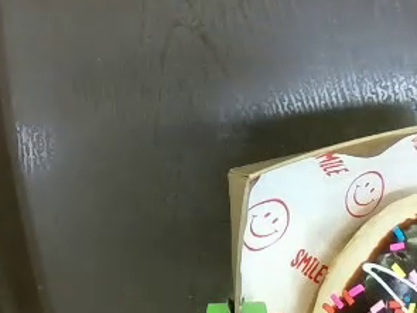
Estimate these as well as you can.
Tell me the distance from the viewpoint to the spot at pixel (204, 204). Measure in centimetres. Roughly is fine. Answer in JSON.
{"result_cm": 27}
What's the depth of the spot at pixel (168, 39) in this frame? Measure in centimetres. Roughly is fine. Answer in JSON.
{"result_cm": 26}
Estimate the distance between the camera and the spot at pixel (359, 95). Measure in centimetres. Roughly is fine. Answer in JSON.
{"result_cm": 25}
